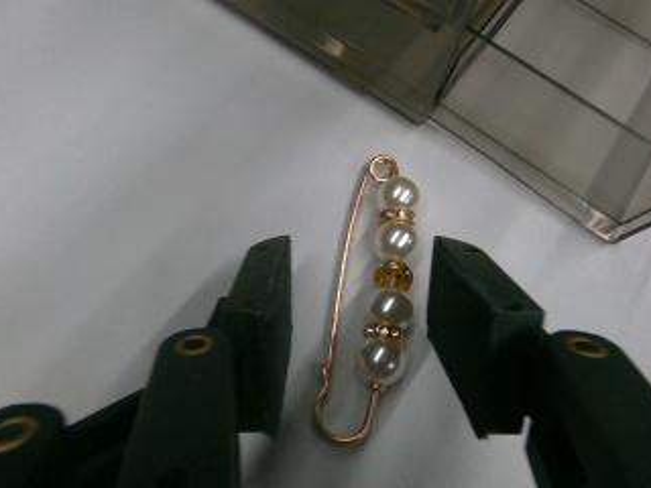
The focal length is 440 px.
depth to pixel (293, 118) (inches)	5.2
nearer of pixel (399, 196) and pixel (226, 322)	pixel (226, 322)
Distance (pixel (617, 19), pixel (334, 271)) (inches)	5.5
depth of pixel (395, 161) (inches)	5.1
